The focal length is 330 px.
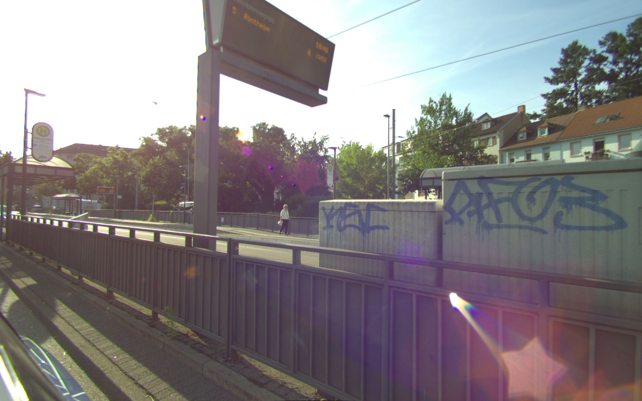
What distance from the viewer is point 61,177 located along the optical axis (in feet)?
43.7

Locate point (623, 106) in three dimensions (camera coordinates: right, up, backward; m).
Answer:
(34.52, 10.19, -37.45)

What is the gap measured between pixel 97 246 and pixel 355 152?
1090 inches

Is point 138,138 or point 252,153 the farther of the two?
point 138,138

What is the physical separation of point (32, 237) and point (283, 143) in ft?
104

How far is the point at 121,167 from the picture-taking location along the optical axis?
60544 mm

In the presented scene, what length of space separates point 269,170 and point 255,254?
2755 centimetres

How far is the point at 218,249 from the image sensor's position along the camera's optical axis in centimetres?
1253

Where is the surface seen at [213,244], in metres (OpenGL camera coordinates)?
(-4.50, -1.91, -14.64)

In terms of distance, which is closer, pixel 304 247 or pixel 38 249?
pixel 38 249

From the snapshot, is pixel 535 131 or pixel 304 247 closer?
pixel 304 247

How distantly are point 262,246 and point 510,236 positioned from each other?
9.21 meters

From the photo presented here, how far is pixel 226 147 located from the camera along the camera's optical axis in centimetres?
3649

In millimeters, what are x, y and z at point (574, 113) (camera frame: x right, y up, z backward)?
(33255, 10795, -42877)

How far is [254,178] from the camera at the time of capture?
3797 cm

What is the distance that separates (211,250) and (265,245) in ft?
8.23

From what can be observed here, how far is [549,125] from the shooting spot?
140ft

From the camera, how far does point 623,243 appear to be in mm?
9831

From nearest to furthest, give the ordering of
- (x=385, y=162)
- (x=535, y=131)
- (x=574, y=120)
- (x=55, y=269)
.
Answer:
1. (x=55, y=269)
2. (x=385, y=162)
3. (x=574, y=120)
4. (x=535, y=131)

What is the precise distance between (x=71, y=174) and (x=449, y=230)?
21279mm

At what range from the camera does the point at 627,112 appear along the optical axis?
3604 centimetres

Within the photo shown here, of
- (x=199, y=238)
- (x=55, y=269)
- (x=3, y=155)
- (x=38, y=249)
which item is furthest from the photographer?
(x=3, y=155)

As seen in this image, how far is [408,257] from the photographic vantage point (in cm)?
1086
